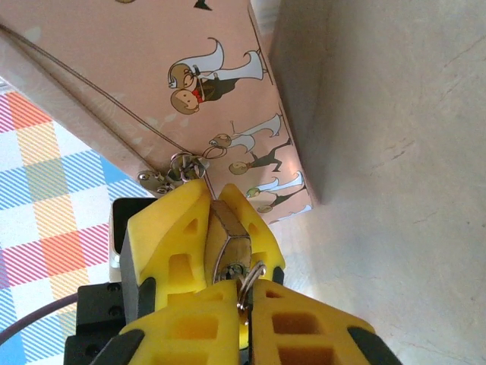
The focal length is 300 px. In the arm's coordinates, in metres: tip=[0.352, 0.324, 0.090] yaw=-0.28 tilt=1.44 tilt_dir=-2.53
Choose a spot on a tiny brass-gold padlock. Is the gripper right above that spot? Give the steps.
Tiny brass-gold padlock: at (228, 239)
Spot straight below the gripper: (465, 244)
Error right in the picture: about -0.017 m
Error up in the picture: about 0.002 m
Picture right, in the arm's axes = (cos(yaw), sin(yaw)) = (cos(-0.28), sin(-0.28)) = (0.961, -0.276)
Picture up, in the arm's axes = (-sin(yaw), cos(yaw)) = (0.276, 0.961)
Move = error right * picture right + error up * picture up = -0.017 * (0.961, -0.276) + 0.002 * (0.276, 0.961) = (-0.016, 0.007) m
Target = tip + move = (0.352, 0.324) + (-0.016, 0.007) = (0.336, 0.331) m
Distance to move = sqrt((-0.016)^2 + 0.007^2) = 0.017 m
Lined up (within 0.02 m)? 0.017 < 0.02, so yes
